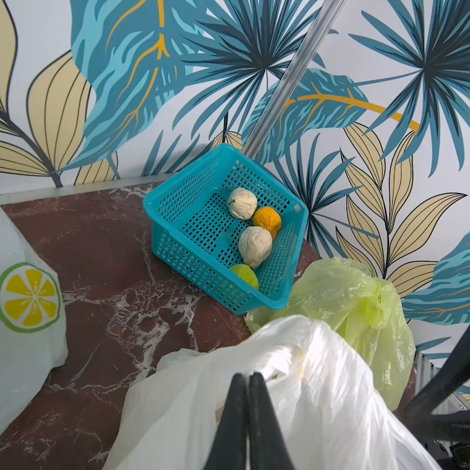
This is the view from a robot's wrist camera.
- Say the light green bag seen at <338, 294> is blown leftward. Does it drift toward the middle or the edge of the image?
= the middle
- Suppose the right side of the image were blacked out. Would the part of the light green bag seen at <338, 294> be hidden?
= yes
